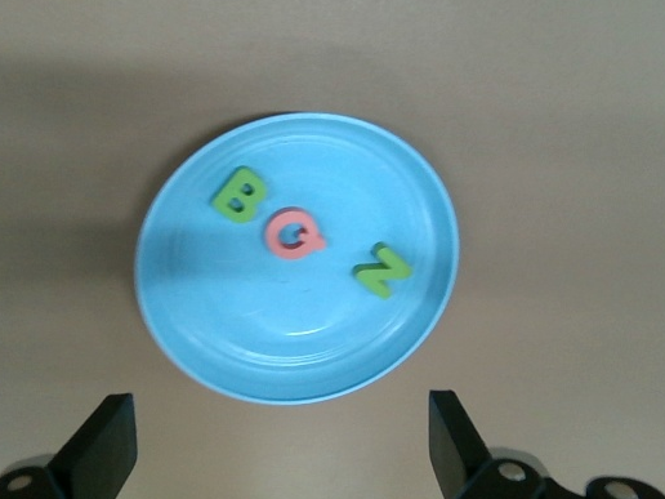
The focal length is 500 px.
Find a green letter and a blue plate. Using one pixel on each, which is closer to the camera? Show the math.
Green letter: at (241, 192), depth ≈ 29.4 cm
Blue plate: at (264, 326), depth ≈ 33.7 cm
Compare the depths: 29.4 < 33.7
Closer: green letter
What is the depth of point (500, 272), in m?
0.362
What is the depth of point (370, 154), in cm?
30.0
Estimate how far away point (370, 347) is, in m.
0.350
